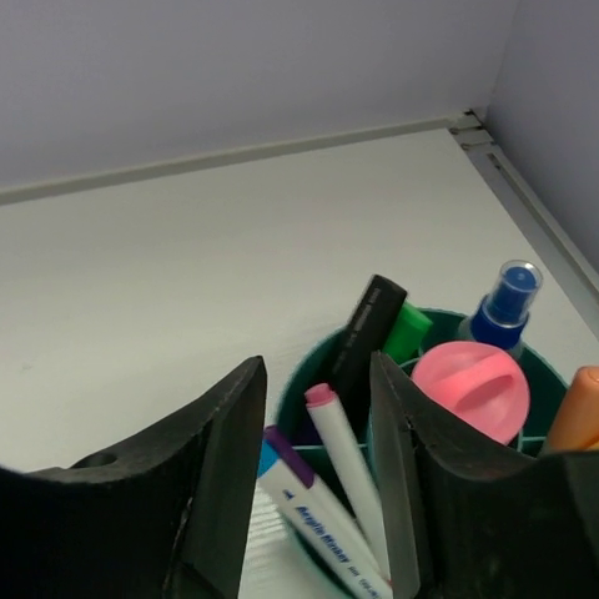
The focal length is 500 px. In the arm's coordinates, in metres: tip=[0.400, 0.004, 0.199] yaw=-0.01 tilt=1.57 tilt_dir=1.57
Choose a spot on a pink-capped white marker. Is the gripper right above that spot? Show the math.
Pink-capped white marker: pixel (345, 468)
Where the gripper would land: (326, 475)
Offset right in the image ≈ 0.009 m
Offset up in the image ≈ -0.001 m
Image right, in the arm's axes = (cos(yaw), sin(yaw)) = (cos(-0.01), sin(-0.01)) = (1.000, -0.010)
Image up, in the arm's axes = (-sin(yaw), cos(yaw)) = (0.010, 1.000)
Move = offset right × image right + offset up × image up = 0.009 × (1.000, -0.010) + (-0.001) × (0.010, 1.000) = (0.009, -0.001) m
New position = tip + move = (0.400, 0.004) + (0.009, -0.001) = (0.409, 0.003) m
Length of the move = √(0.009² + (-0.001)²) = 0.009 m
Lined up (within 0.02 m)? 0.009 < 0.02, so yes
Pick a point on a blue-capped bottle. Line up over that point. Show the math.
Blue-capped bottle: pixel (507, 300)
Where the gripper would land: (326, 475)
Offset right in the image ≈ 0.076 m
Offset up in the image ≈ 0.051 m
Image right, in the arm's axes = (cos(yaw), sin(yaw)) = (cos(-0.01), sin(-0.01)) = (1.000, -0.010)
Image up, in the arm's axes = (-sin(yaw), cos(yaw)) = (0.010, 1.000)
Move = offset right × image right + offset up × image up = 0.076 × (1.000, -0.010) + 0.051 × (0.010, 1.000) = (0.077, 0.050) m
New position = tip + move = (0.400, 0.004) + (0.077, 0.050) = (0.477, 0.054) m
Length of the move = √(0.077² + 0.050²) = 0.092 m
Lined up before the move (within 0.02 m)? 0.092 ≥ 0.02, so no
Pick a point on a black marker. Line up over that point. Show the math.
Black marker: pixel (370, 327)
Where the gripper would land: (326, 475)
Offset right in the image ≈ 0.022 m
Offset up in the image ≈ 0.066 m
Image right, in the arm's axes = (cos(yaw), sin(yaw)) = (cos(-0.01), sin(-0.01)) = (1.000, -0.010)
Image up, in the arm's axes = (-sin(yaw), cos(yaw)) = (0.010, 1.000)
Move = offset right × image right + offset up × image up = 0.022 × (1.000, -0.010) + 0.066 × (0.010, 1.000) = (0.023, 0.066) m
New position = tip + move = (0.400, 0.004) + (0.023, 0.066) = (0.423, 0.070) m
Length of the move = √(0.023² + 0.066²) = 0.070 m
Lined up before the move (within 0.02 m)? 0.070 ≥ 0.02, so no
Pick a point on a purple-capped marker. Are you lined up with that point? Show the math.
Purple-capped marker: pixel (297, 467)
Where the gripper would land: (326, 475)
Offset right in the image ≈ -0.011 m
Offset up in the image ≈ -0.002 m
Image right, in the arm's axes = (cos(yaw), sin(yaw)) = (cos(-0.01), sin(-0.01)) = (1.000, -0.010)
Image up, in the arm's axes = (-sin(yaw), cos(yaw)) = (0.010, 1.000)
Move = offset right × image right + offset up × image up = -0.011 × (1.000, -0.010) + (-0.002) × (0.010, 1.000) = (-0.011, -0.002) m
New position = tip + move = (0.400, 0.004) + (-0.011, -0.002) = (0.389, 0.002) m
Length of the move = √((-0.011)² + (-0.002)²) = 0.011 m
Lined up (within 0.02 m)? 0.011 < 0.02, so yes
